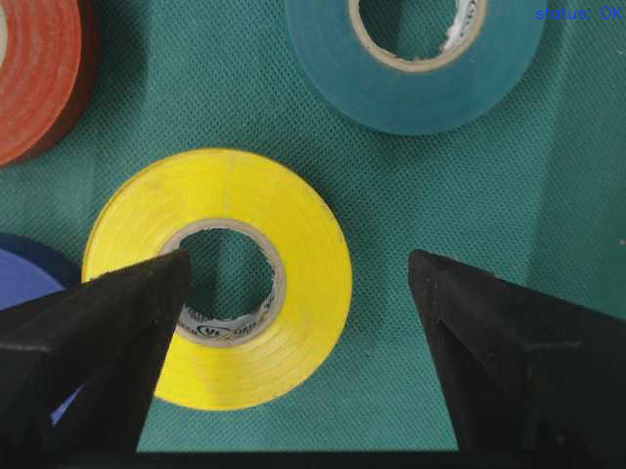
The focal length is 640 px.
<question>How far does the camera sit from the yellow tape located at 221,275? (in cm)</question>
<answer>19.1 cm</answer>
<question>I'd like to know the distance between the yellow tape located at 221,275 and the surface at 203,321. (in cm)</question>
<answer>1.5 cm</answer>
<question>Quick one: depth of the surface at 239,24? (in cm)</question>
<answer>18.0 cm</answer>
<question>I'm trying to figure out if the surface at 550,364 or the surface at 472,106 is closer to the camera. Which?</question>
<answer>The surface at 550,364</answer>
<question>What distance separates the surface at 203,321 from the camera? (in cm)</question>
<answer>18.8 cm</answer>
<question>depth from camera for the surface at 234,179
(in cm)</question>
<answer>16.9 cm</answer>
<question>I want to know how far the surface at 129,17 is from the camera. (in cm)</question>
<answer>17.8 cm</answer>
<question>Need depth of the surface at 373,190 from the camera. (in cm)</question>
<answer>18.9 cm</answer>
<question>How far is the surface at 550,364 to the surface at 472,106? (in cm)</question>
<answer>10.3 cm</answer>
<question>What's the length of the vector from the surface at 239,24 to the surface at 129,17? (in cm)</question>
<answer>3.1 cm</answer>
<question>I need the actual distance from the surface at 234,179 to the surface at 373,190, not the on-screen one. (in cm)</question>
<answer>4.4 cm</answer>
